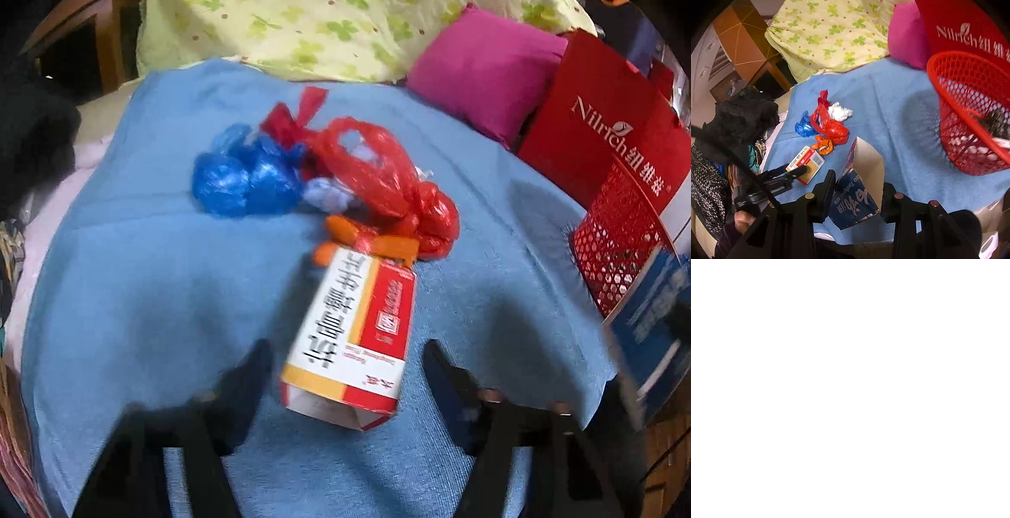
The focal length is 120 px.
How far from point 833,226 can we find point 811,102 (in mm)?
571

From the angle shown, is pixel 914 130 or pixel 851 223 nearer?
pixel 851 223

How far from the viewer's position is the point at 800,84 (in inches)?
27.47

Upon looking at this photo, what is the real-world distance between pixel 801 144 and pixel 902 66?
20.64 inches

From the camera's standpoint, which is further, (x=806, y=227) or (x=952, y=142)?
(x=952, y=142)

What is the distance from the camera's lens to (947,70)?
14.7 centimetres

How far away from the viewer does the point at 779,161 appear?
1.308 ft

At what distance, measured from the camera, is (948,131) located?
0.475 feet

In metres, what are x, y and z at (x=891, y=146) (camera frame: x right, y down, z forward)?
(0.077, 0.012, 0.235)

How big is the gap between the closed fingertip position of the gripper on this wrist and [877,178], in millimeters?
44

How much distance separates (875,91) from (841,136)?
0.207 m

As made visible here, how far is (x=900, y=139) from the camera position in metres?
0.234

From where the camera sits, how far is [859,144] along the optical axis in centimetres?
12.0

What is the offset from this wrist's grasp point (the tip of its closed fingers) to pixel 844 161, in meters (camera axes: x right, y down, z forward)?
(-0.020, 0.011, 0.141)

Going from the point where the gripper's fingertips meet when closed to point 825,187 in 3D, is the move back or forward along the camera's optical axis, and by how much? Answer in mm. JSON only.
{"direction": "back", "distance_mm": 39}

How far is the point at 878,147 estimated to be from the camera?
250 mm

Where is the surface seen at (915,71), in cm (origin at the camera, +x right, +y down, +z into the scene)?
(24.2, -26.7, 37.2)

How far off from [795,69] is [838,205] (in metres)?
1.223

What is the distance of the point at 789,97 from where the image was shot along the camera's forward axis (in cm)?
77.9

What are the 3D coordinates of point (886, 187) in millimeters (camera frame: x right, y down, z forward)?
(27, 38, 91)

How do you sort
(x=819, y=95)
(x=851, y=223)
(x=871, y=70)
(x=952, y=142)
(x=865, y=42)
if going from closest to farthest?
(x=851, y=223) < (x=952, y=142) < (x=871, y=70) < (x=819, y=95) < (x=865, y=42)

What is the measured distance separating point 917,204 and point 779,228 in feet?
0.308

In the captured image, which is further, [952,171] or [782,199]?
[782,199]

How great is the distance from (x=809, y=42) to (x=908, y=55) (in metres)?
0.821

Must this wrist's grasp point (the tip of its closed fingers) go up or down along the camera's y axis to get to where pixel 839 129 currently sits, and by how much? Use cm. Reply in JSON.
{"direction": "up", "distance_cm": 6.2}

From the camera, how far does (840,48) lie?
74.2 cm

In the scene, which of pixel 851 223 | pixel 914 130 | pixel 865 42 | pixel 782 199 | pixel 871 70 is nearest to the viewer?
pixel 851 223
